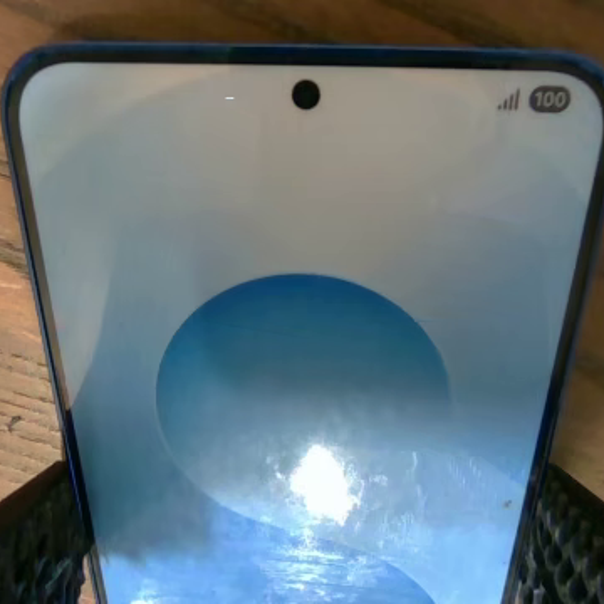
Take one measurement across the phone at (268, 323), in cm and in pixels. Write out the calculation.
Physical span ~ 7.1 cm
Opposite edges: (42, 323), (577, 323)
Apparent span = 577 - 42 = 535 px
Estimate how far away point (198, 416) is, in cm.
7.9
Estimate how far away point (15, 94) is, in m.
0.062
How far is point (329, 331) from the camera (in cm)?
7.2
